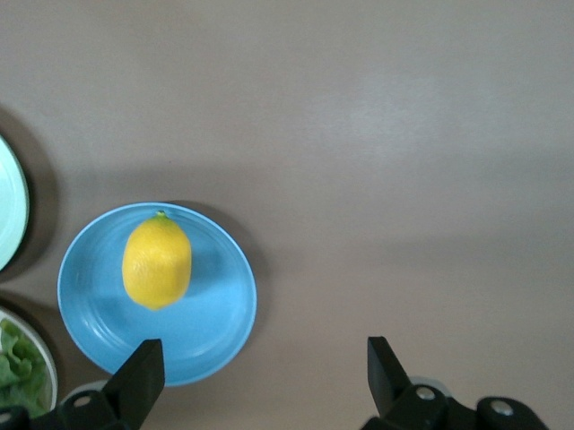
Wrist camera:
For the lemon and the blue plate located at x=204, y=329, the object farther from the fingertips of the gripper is the blue plate.
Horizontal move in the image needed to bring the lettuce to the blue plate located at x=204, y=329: right.
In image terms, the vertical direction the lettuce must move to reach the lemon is up.
